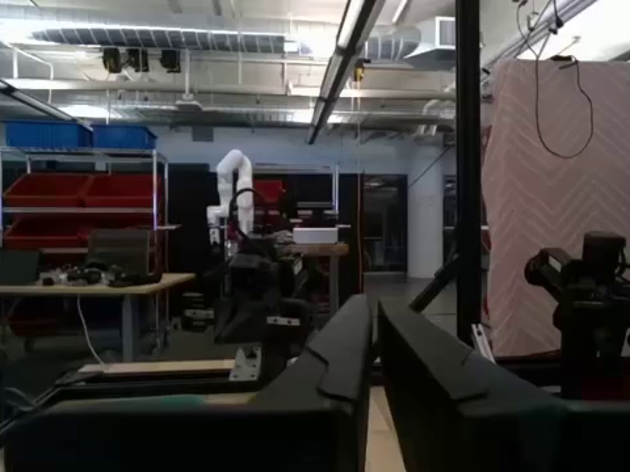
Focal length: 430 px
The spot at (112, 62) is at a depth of 3950 mm.
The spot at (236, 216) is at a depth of 2719 mm.
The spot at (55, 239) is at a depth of 3435 mm.
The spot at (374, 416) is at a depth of 648 mm.
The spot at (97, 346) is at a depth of 3017 mm.
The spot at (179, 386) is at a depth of 745 mm.
